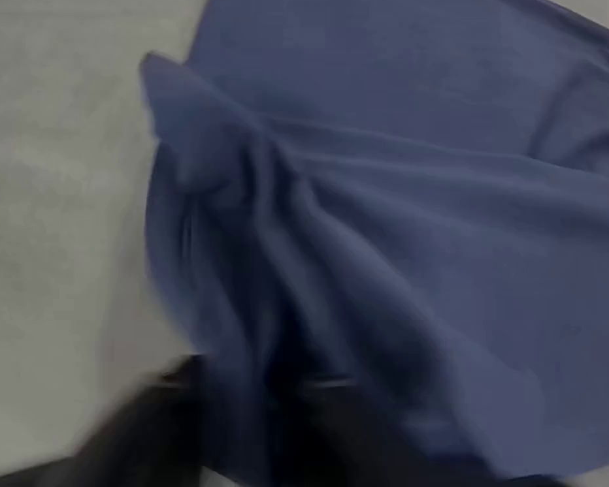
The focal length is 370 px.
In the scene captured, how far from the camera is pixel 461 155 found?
0.186 metres

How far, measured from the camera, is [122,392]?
108 millimetres

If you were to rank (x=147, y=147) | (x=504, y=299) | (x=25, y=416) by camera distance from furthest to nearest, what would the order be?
1. (x=504, y=299)
2. (x=147, y=147)
3. (x=25, y=416)

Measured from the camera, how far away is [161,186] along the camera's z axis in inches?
5.69

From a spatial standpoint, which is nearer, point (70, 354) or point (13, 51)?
point (70, 354)

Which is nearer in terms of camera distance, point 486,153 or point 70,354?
point 70,354

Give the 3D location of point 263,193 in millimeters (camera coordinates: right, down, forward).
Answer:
(-17, -21, 156)

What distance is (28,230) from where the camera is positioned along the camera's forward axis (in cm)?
11.7

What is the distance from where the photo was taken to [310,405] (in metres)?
0.096

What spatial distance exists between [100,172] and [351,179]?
111 mm

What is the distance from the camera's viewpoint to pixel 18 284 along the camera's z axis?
11.0 cm

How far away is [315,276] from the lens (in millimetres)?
149

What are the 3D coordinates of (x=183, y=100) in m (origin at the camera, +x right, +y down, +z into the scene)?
(-0.054, -0.064, 0.153)

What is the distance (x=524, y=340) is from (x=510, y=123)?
12.7 centimetres

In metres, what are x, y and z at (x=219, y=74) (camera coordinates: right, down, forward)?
(-0.038, -0.078, 0.156)

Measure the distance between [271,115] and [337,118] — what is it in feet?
0.114

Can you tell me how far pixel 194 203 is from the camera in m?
0.153

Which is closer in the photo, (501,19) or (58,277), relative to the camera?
(58,277)

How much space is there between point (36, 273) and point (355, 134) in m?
0.155

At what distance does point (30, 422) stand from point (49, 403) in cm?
1.1

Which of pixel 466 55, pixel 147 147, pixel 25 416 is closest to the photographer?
pixel 25 416

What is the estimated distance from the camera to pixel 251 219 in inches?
6.10

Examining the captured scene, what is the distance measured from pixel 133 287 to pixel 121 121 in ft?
0.242
